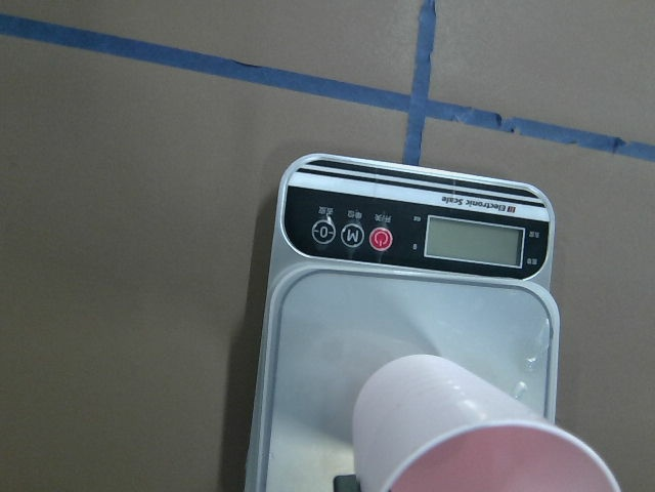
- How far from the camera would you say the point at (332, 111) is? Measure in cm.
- 25.8 cm
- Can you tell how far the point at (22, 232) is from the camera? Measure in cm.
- 23.1 cm
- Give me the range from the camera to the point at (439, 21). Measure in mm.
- 270 mm
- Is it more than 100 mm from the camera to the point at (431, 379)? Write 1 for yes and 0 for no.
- 1
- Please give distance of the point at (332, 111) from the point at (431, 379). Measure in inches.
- 5.8 in
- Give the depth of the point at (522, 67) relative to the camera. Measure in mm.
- 278 mm
